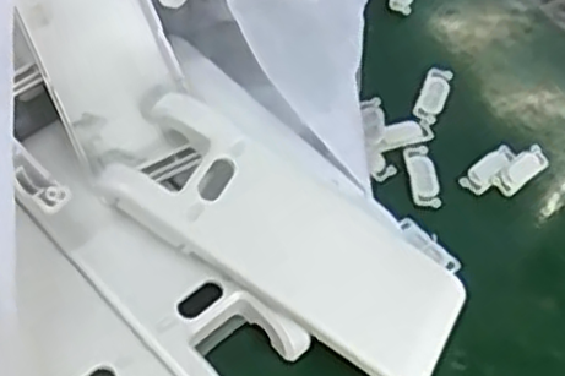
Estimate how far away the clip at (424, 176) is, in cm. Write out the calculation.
Opposite edges: (415, 145), (429, 208)
True size ≈ 2.1 cm
Apparent size = √((429 - 415)² + (208 - 145)²) = 65 px
Focal length ≈ 850 px
Distance = focal length · true size / apparent size = 850 · 2.1 / 65 = 27.5 cm
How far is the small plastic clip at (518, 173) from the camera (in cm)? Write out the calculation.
Opposite edges: (497, 189), (543, 152)
True size ≈ 1.9 cm
Apparent size = √((543 - 497)² + (189 - 152)²) = 59 px
Distance = focal length · true size / apparent size = 850 · 1.9 / 59 = 27.4 cm
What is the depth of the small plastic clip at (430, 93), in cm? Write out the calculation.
Opposite edges: (446, 70), (424, 126)
True size ≈ 2.1 cm
Apparent size = √((446 - 424)² + (126 - 70)²) = 60 px
Distance = focal length · true size / apparent size = 850 · 2.1 / 60 = 29.8 cm
